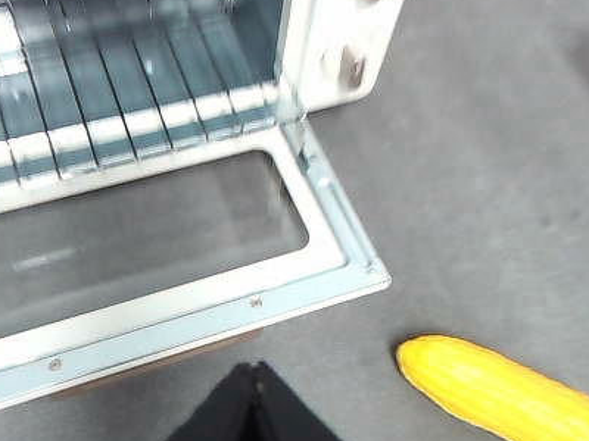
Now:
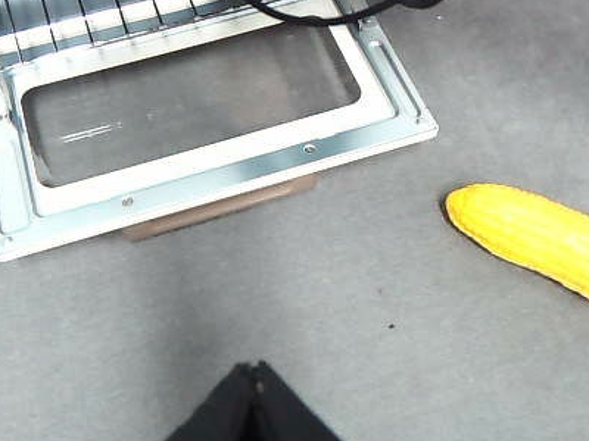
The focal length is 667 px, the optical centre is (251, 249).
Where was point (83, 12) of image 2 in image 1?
[7, 137]
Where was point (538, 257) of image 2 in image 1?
[493, 420]
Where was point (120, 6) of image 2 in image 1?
[48, 132]
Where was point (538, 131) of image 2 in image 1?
[487, 271]
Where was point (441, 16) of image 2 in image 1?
[389, 144]
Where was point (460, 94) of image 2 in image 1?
[408, 229]
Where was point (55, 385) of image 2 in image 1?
out of view
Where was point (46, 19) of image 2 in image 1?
out of view
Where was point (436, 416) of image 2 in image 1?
out of view
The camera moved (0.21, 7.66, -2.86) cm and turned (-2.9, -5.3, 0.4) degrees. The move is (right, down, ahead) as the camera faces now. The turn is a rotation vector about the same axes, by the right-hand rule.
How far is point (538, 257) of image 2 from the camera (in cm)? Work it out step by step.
Match in image 1: (493, 420)
Lens distortion: small
Without the rotation = (493, 420) rotated by (2.9, 5.3, -0.4) degrees = (563, 388)
Parallax in y = 388 - 257 = 131 px
Pixels from centre = 388 - 249 = 139 px
Depth = (focal length * move down - pixels from centre * move ahead) / parallax = (667 * 7.66 - 139 * (-2.86)) / 131 = (5109.22 - (-397.54)) / 131 = 5506.76 / 131 = 42.0 cm
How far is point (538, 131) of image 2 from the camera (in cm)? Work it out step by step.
Match in image 1: (487, 271)
Lens distortion: small
Without the rotation = (487, 271) rotated by (2.9, 5.3, -0.4) degrees = (559, 235)
Parallax in y = 235 - 131 = 104 px
Pixels from centre = 235 - 249 = -14 px
Depth = (focal length * move down - pixels from centre * move ahead) / parallax = (667 * 7.66 - (-14) * (-2.86)) / 104 = (5109.22 - 40.04) / 104 = 5069.18 / 104 = 48.7 cm
